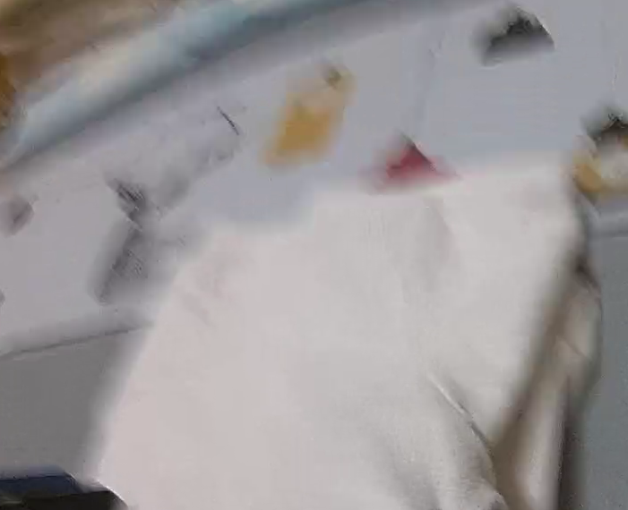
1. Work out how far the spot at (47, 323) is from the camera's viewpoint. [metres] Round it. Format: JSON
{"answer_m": 0.56}
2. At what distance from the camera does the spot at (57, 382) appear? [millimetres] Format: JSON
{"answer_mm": 483}
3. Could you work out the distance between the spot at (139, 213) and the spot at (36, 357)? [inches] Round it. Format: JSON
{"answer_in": 6}
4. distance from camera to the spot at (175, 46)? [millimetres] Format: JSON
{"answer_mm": 841}
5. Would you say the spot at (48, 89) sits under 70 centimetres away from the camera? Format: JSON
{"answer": false}
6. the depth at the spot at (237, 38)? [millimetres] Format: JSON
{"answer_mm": 776}
